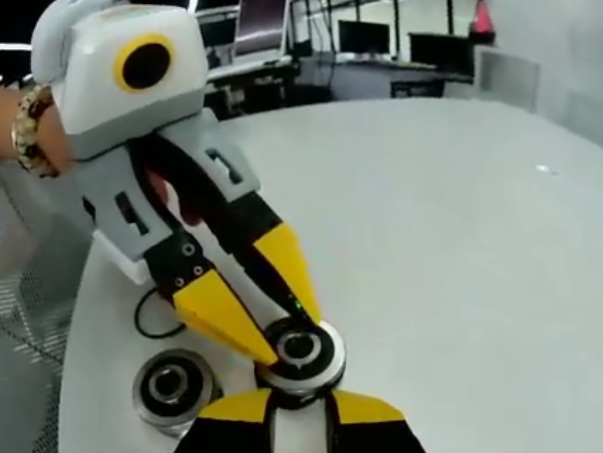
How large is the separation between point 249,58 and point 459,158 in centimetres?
62.6

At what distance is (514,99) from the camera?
130.3 centimetres

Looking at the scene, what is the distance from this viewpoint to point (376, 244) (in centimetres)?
21.4

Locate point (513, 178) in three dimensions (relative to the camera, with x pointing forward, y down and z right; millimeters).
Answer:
(310, -66, 271)

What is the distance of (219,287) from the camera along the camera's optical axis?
114mm

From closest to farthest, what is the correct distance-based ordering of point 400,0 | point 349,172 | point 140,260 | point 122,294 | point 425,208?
point 140,260 → point 122,294 → point 425,208 → point 349,172 → point 400,0

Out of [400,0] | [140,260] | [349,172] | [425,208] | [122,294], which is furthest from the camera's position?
[400,0]

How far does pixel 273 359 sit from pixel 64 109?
5.17 inches

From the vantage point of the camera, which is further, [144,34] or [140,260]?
[140,260]

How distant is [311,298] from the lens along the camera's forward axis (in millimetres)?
134

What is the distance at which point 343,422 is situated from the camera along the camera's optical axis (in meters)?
0.076

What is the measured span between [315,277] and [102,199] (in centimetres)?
13.3

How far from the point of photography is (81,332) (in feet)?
0.505

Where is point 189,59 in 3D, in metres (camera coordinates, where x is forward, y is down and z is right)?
(0.105, -0.071, -0.046)

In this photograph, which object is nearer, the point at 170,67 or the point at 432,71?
the point at 170,67

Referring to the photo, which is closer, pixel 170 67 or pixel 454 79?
pixel 170 67

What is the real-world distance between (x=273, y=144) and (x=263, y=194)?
0.159 meters

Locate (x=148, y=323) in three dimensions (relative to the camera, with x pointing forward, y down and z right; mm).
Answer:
(162, 60, -96)

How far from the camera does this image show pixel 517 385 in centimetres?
10.8

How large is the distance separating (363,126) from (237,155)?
1.292 feet

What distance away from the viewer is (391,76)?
1.878 m

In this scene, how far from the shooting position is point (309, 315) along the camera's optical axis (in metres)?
0.131

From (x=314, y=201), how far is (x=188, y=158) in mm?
154
